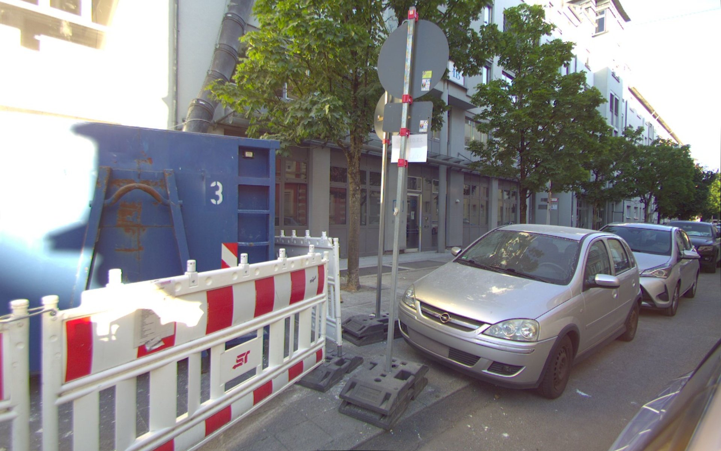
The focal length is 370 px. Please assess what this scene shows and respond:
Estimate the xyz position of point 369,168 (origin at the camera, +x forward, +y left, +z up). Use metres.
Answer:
(13.08, -0.49, 1.78)

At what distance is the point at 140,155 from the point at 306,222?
826cm

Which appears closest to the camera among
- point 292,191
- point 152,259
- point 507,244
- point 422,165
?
point 152,259

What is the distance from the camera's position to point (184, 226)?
3324 millimetres

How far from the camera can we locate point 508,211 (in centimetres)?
2039

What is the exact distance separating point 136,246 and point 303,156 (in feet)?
27.3

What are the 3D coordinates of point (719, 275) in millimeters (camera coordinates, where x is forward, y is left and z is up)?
(10929, -10668, -1537)

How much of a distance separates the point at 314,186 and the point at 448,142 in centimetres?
643

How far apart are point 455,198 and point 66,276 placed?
15.2 metres

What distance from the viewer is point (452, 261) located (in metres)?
4.43

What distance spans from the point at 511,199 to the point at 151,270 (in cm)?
2024

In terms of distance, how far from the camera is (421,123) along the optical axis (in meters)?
2.94

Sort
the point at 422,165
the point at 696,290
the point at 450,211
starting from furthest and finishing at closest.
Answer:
1. the point at 450,211
2. the point at 422,165
3. the point at 696,290

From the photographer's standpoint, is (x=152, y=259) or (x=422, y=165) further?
(x=422, y=165)

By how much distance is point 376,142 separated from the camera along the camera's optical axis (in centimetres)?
1340

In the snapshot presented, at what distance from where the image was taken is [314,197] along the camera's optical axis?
11328 mm

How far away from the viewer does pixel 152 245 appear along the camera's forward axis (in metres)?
3.20

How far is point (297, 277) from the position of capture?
814 cm

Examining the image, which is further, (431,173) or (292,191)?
(292,191)

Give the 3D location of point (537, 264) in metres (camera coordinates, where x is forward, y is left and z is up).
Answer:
(3.98, -1.94, -0.45)

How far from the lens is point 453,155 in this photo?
16397 millimetres

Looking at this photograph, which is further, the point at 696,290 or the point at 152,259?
the point at 696,290

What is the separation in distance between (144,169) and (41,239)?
88 cm
